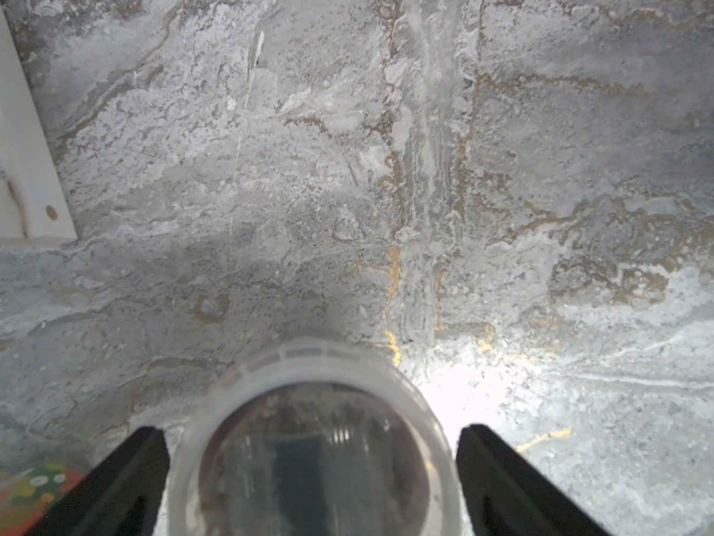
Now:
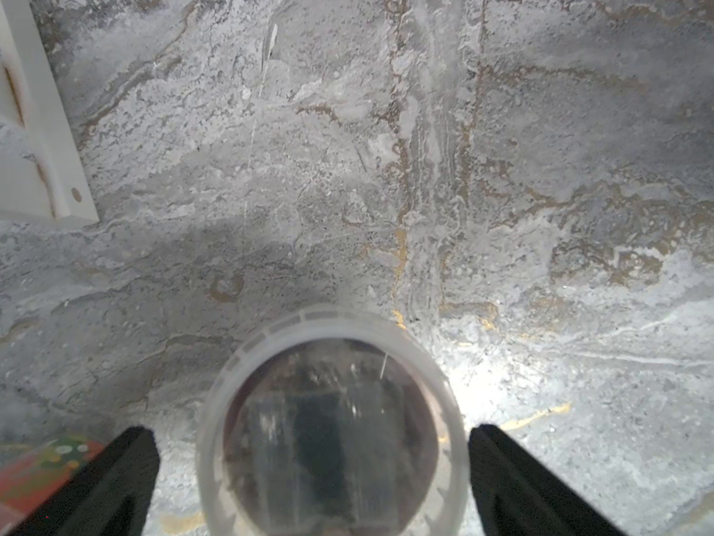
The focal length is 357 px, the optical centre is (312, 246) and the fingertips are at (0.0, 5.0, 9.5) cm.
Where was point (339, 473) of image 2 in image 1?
[322, 523]
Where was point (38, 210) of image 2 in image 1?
[9, 232]
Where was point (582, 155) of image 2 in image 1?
[584, 167]
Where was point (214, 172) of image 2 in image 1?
[198, 187]
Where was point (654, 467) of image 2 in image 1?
[658, 494]
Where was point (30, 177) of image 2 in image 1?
[0, 196]
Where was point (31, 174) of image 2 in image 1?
[2, 193]
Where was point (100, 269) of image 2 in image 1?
[78, 289]
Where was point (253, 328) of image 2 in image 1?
[235, 356]
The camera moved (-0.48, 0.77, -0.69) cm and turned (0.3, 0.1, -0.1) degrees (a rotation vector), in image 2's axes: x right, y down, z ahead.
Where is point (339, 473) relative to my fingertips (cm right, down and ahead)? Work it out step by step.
Same point in image 1: (322, 523)
Lens distortion: small
Without the rotation = (322, 523) rotated by (-0.3, -0.1, 0.1) degrees = (321, 526)
Parallax in y = 526 - 473 = 53 px
Pixels from centre = 526 - 246 = 280 px
Depth = (focal length * move down - pixels from centre * move ahead) / parallax = (357 * 0.77 - 280 * (-0.69)) / 53 = (274.89 - (-193.2)) / 53 = 468.09 / 53 = 8.8 cm
Right of the camera: about 0.7 cm
Down from the camera: about 5.3 cm
From the fingertips = (right, down, depth) - fingertips = (0.7, 5.3, 8.8) - (0.0, 5.0, 9.5) = (0.7, 0.3, -0.7) cm
Between the fingers? yes
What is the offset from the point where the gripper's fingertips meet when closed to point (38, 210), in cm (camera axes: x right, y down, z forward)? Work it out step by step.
Same point in image 1: (9, 232)
Lens distortion: small
Without the rotation = (9, 232) rotated by (-0.3, -0.1, 0.1) degrees = (8, 233)
Parallax in x = 8 - 38 = -30 px
Pixels from centre = 8 - 312 = -304 px
Depth = (focal length * move right - pixels from centre * move ahead) / parallax = (357 * (-0.48) - (-304) * (-0.69)) / (-30) = (-171.36 - 209.76) / (-30) = -381.12 / (-30) = 12.7 cm
Right of the camera = (x - centre x) * depth / focal length = (38 - 312) * 12.7 / 357 = -9.7 cm
Down from the camera = (y - centre y) * depth / focal length = (210 - 246) * 12.7 / 357 = -1.3 cm
From the fingertips = (right, down, depth) - fingertips = (-9.7, -1.3, 12.7) - (0.0, 5.0, 9.5) = (-9.7, -6.3, 3.2) cm
Between the fingers? no
